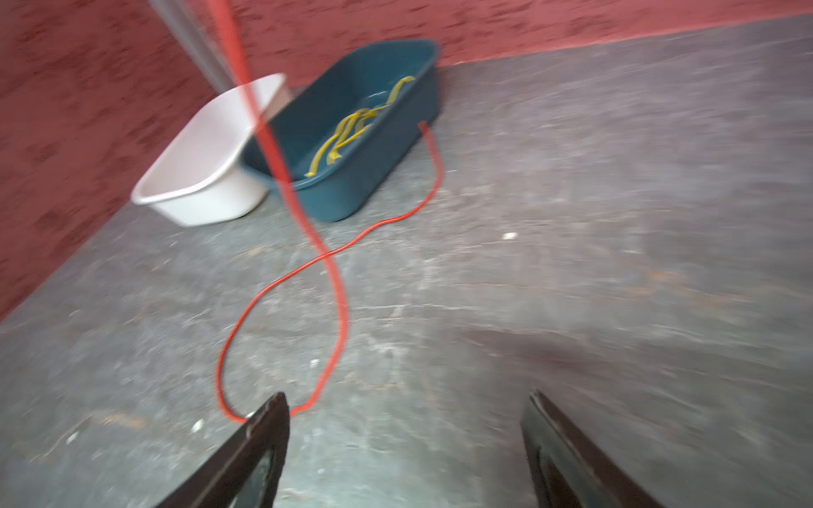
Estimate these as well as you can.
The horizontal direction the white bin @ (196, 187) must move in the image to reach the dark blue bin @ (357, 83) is right.
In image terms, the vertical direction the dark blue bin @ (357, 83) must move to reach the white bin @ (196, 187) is down.
